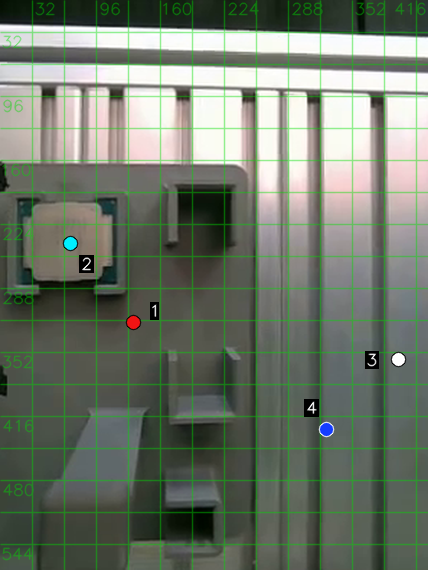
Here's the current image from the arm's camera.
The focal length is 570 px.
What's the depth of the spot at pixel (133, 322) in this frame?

334 millimetres

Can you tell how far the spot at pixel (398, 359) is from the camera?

353 millimetres

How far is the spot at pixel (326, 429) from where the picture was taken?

352 millimetres

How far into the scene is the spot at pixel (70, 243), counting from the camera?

314 millimetres

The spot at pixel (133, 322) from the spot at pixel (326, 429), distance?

133 millimetres

